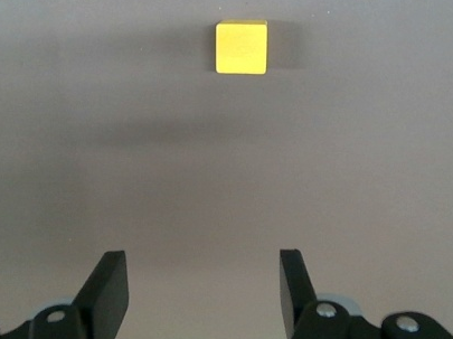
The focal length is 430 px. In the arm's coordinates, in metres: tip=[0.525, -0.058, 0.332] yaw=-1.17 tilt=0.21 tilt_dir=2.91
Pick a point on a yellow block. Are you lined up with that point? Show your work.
Yellow block: pixel (242, 39)
Spot straight below the gripper: (255, 80)
Error right in the image ≈ -0.010 m
Error up in the image ≈ 0.050 m
Image right, in the arm's axes = (cos(yaw), sin(yaw)) = (cos(-1.17), sin(-1.17)) = (0.390, -0.921)
Image up, in the arm's axes = (-sin(yaw), cos(yaw)) = (0.921, 0.390)
Move = error right × image right + error up × image up = -0.010 × (0.390, -0.921) + 0.050 × (0.921, 0.390) = (0.042, 0.029) m
New position = tip + move = (0.525, -0.058) + (0.042, 0.029) = (0.567, -0.029) m
Length of the move = √(0.042² + 0.029²) = 0.051 m
Lined up (within 0.02 m)? 0.051 ≥ 0.02, so no
